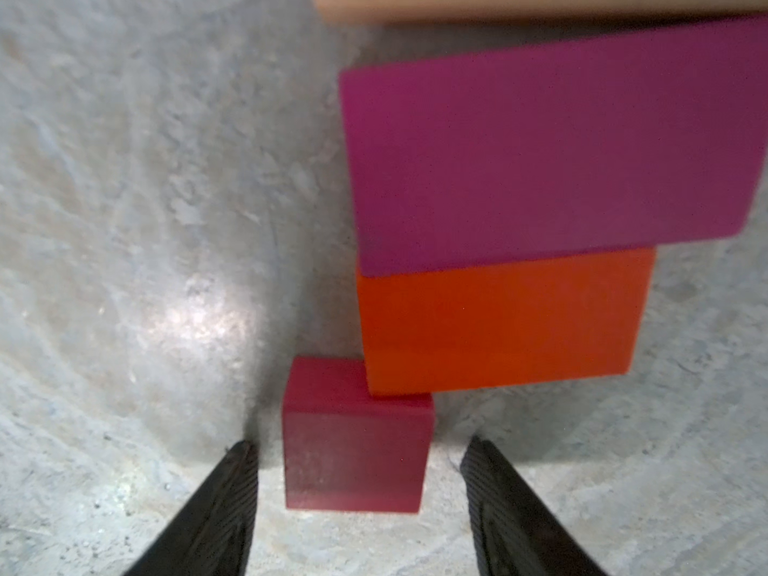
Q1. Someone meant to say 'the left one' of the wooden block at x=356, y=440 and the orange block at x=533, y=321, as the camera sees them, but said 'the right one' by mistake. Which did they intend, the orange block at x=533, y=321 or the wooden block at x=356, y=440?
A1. The wooden block.

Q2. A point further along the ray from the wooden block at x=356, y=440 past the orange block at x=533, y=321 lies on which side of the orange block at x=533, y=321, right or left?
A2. Right.

